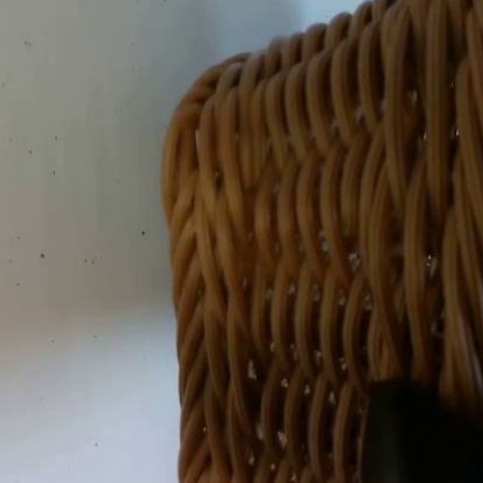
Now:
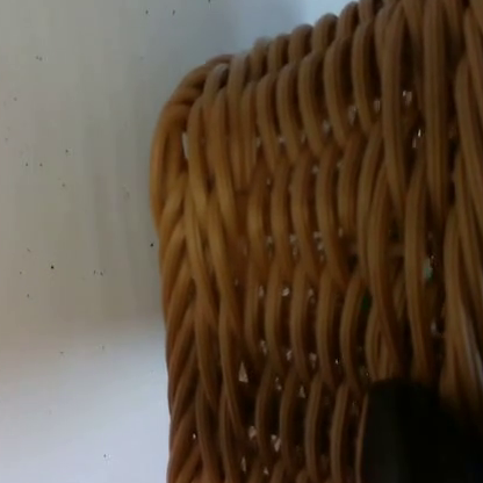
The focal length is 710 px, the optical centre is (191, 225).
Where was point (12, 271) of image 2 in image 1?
[3, 261]
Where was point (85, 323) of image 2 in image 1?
[77, 314]
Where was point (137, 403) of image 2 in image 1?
[130, 394]
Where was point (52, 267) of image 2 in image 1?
[43, 256]
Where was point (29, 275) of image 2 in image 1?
[20, 265]
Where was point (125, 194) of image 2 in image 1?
[117, 184]
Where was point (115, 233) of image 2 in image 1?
[107, 223]
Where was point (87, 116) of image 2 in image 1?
[78, 105]
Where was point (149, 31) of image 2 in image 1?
[140, 19]
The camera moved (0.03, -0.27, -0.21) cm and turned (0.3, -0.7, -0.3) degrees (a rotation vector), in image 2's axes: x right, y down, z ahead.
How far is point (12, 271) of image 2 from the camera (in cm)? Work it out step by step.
In image 1: (3, 261)
Lens distortion: small
Without the rotation = (3, 261) rotated by (-0.3, 0.7, 0.3) degrees = (12, 264)
Disparity in y = 264 - 271 = -7 px, too small to triangulate
Depth by eye: about 27.5 cm
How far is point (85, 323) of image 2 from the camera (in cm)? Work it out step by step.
In image 1: (77, 314)
Lens distortion: small
Without the rotation = (77, 314) rotated by (-0.3, 0.7, 0.3) degrees = (85, 317)
Disparity in y = 317 - 323 = -6 px, too small to triangulate
Depth by eye: about 30.1 cm
